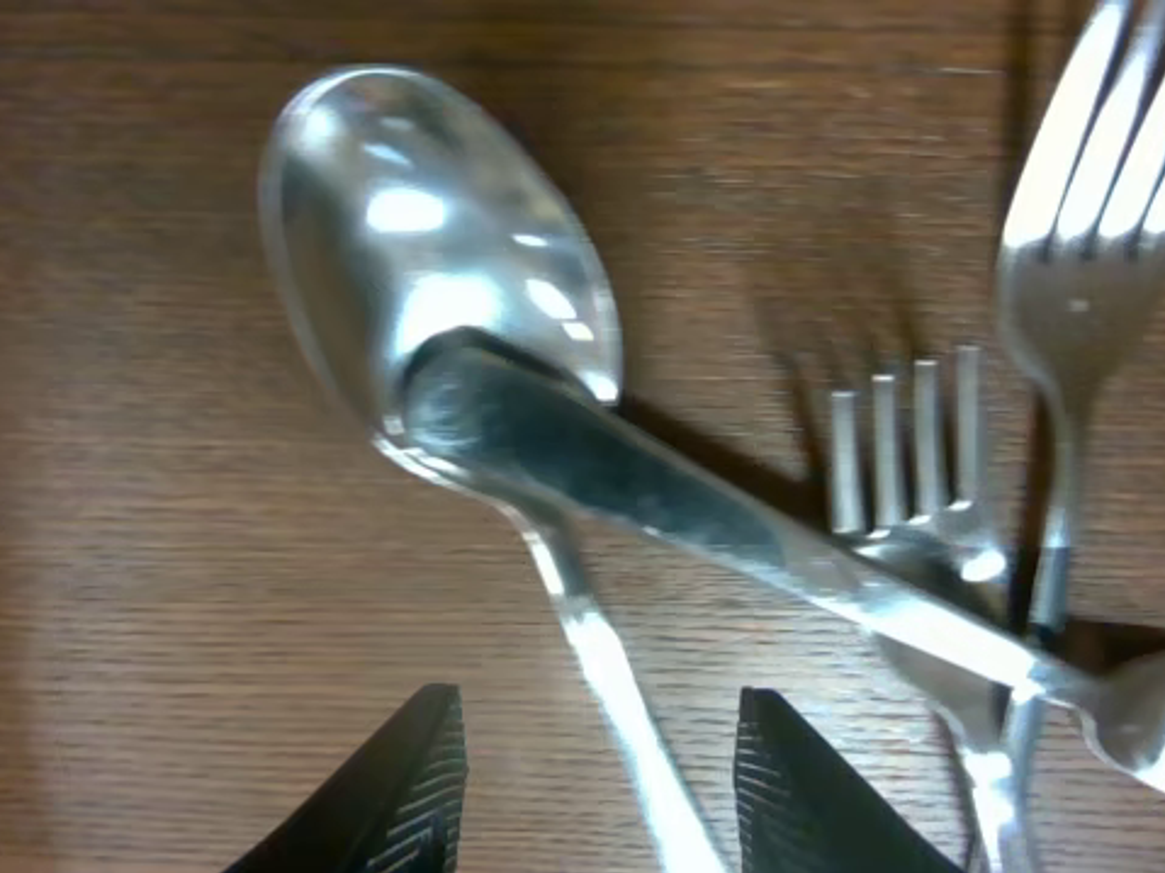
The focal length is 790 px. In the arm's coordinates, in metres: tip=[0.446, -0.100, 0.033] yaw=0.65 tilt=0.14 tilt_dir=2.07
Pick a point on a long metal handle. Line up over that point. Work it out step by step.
Long metal handle: pixel (672, 810)
Spot straight below the gripper: (586, 573)
Gap right in the picture ≈ 0.016 m
Gap up in the picture ≈ -0.050 m
Picture right, in the arm's axes = (cos(yaw), sin(yaw)) = (cos(0.65), sin(0.65)) = (0.796, 0.605)
Picture up, in the arm's axes = (-sin(yaw), cos(yaw)) = (-0.605, 0.796)
Move = gap right * picture right + gap up * picture up = 0.016 * (0.796, 0.605) + (-0.050) * (-0.605, 0.796) = (0.043, -0.030) m
Goal = tip + move = (0.446, -0.100) + (0.043, -0.030) = (0.489, -0.130) m
Distance to move = sqrt(0.043^2 + (-0.030)^2) = 0.052 m
Lined up before moving (within 0.02 m)? 0.052 >= 0.02, so no
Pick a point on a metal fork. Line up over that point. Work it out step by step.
Metal fork: pixel (1115, 178)
Spot straight below the gripper: (586, 573)
Gap right in the picture ≈ 0.076 m
Gap up in the picture ≈ 0.064 m
Picture right, in the arm's axes = (cos(yaw), sin(yaw)) = (cos(0.65), sin(0.65)) = (0.796, 0.605)
Picture up, in the arm's axes = (-sin(yaw), cos(yaw)) = (-0.605, 0.796)
Move = gap right * picture right + gap up * picture up = 0.076 * (0.796, 0.605) + 0.064 * (-0.605, 0.796) = (0.022, 0.097) m
Goal = tip + move = (0.446, -0.100) + (0.022, 0.097) = (0.468, -0.003) m
Distance to move = sqrt(0.022^2 + 0.097^2) = 0.099 m
Lined up before moving (within 0.02 m)? 0.099 >= 0.02, so no
